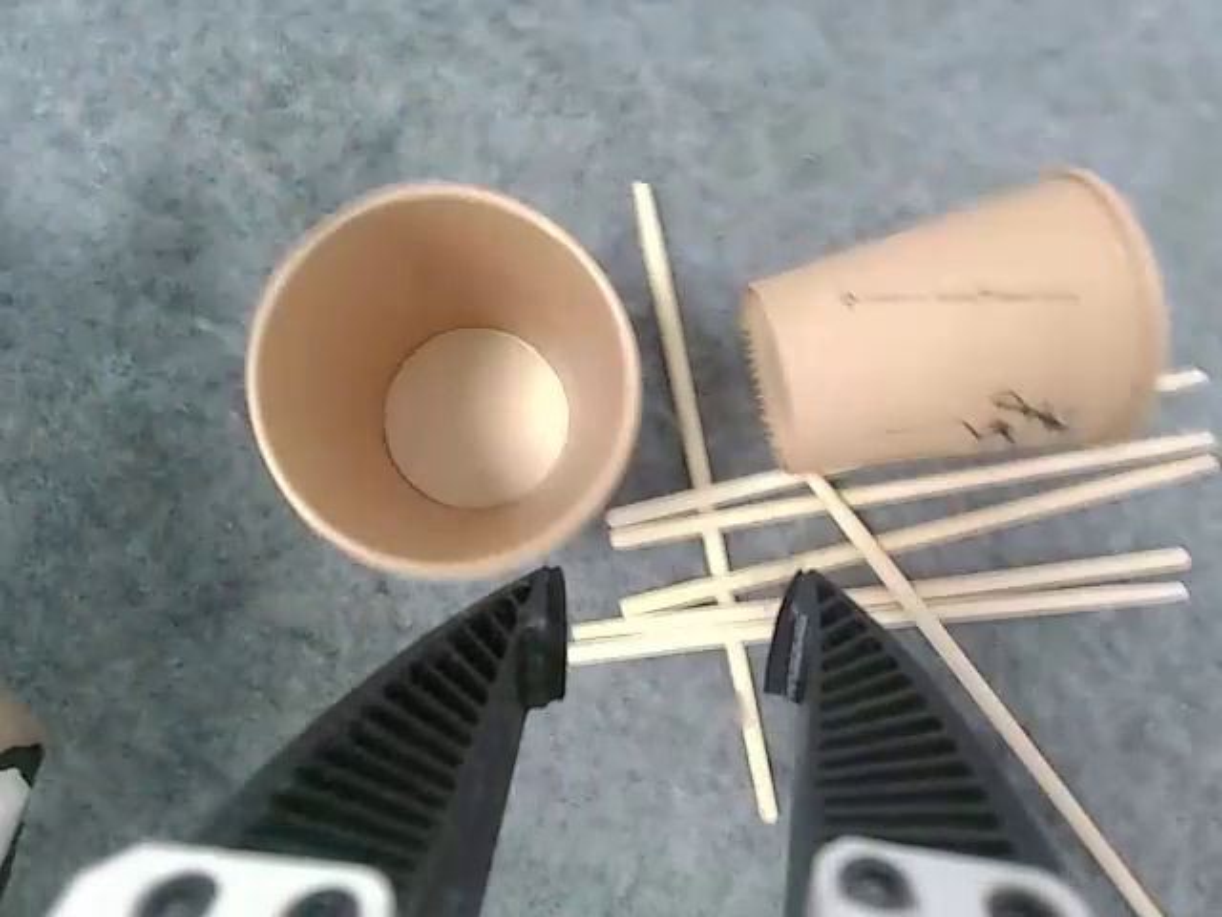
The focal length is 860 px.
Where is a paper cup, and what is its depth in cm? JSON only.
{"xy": [999, 325], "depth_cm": 20.2}
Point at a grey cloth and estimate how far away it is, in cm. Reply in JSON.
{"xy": [180, 625], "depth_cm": 24.0}
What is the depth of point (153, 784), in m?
0.238
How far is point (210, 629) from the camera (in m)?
0.241
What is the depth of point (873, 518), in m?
0.262
